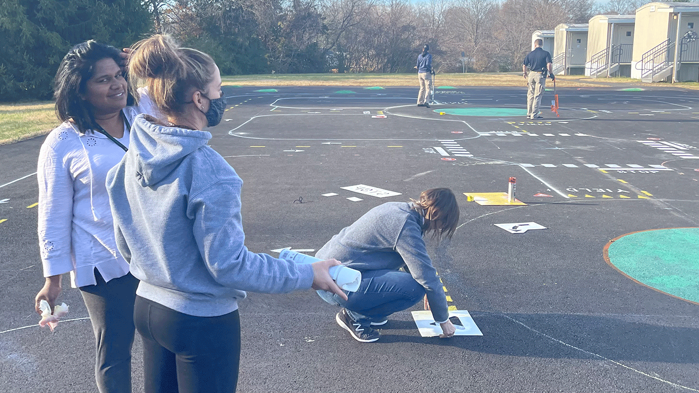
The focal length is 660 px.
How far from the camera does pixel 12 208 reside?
8102 millimetres

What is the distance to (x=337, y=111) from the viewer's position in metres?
20.4

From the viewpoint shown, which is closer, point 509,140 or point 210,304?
point 210,304

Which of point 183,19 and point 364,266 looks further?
point 183,19

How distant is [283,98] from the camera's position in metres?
25.8

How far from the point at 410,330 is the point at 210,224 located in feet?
9.77

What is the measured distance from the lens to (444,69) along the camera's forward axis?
6120cm

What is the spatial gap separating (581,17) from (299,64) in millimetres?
40847

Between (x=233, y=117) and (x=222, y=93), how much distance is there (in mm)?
16709

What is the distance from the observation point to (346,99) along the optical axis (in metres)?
25.0

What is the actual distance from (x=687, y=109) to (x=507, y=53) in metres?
48.4

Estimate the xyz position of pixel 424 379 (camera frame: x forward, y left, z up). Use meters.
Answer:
(4.01, -0.45, -1.10)

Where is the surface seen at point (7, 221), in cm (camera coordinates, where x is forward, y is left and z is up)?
(750, 399, -29)

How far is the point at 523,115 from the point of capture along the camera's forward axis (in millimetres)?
19004

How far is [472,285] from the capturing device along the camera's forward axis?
562 centimetres

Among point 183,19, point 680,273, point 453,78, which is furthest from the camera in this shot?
point 183,19

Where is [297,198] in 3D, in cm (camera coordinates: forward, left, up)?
(865, 68, -2)

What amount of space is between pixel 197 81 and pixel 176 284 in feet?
2.15

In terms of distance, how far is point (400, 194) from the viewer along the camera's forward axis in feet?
29.3

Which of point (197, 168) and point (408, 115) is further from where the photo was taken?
point (408, 115)

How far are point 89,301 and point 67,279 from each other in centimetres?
293

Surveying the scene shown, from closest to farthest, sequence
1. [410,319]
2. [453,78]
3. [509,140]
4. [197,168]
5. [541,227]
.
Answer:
[197,168] < [410,319] < [541,227] < [509,140] < [453,78]

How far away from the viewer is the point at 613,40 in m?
40.5
